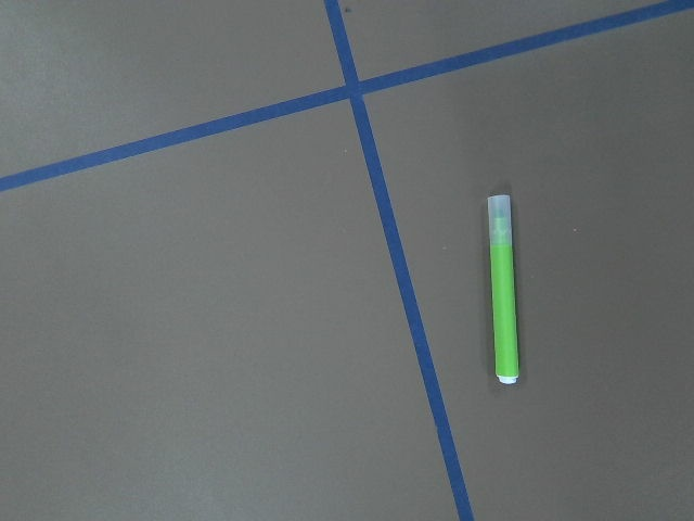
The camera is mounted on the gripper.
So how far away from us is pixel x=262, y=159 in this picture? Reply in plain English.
The distance from the camera to pixel x=262, y=159 comes out to 375 millimeters.
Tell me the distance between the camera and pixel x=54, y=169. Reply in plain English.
The depth of pixel x=54, y=169 is 377 millimeters.
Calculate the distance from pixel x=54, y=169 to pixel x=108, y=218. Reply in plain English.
A string stretched from pixel x=54, y=169 to pixel x=108, y=218 would measure 55 millimeters.
